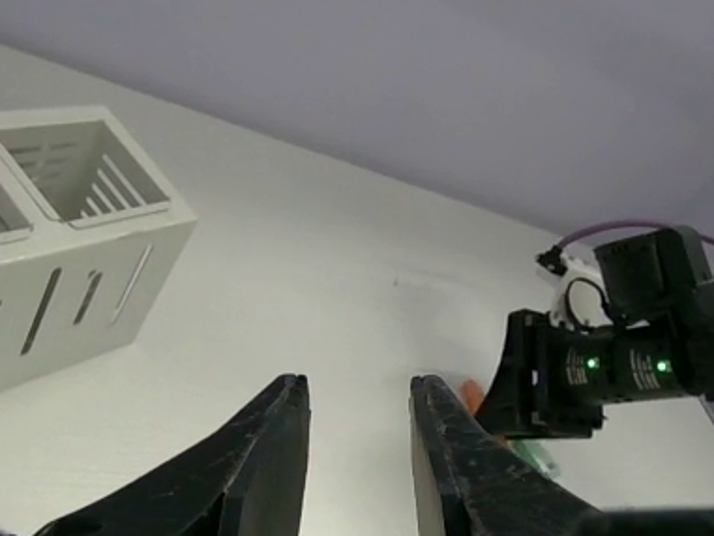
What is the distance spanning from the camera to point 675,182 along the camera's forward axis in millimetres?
1034

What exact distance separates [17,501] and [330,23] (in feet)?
1.783

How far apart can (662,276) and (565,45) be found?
0.431 metres

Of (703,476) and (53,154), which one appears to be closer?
(53,154)

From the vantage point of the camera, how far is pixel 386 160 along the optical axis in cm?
90.3

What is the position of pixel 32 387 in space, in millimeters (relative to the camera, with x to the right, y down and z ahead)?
(-205, 76, 468)

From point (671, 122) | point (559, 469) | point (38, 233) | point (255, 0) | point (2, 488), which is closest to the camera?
point (38, 233)

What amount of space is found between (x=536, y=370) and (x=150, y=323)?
11.82 inches

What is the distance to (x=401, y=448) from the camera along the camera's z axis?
58.8 cm

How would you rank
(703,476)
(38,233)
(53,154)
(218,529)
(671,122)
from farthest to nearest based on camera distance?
(671,122)
(703,476)
(53,154)
(38,233)
(218,529)

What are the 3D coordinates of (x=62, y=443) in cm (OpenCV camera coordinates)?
(-18.1, 10.8, 45.1)

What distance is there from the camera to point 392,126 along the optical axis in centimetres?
87.1

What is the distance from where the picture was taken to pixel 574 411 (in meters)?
0.571

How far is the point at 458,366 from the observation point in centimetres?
70.3

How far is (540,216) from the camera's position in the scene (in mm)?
1029

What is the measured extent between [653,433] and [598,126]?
0.391m

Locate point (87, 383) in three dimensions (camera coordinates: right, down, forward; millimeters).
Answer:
(-178, 77, 488)

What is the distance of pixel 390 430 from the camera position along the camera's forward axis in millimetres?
597

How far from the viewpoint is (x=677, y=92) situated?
3.013ft

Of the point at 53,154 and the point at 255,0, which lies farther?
the point at 255,0

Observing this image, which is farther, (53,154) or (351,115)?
(351,115)

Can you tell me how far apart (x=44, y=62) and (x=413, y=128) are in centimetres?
40.0

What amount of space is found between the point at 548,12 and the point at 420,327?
37.7cm
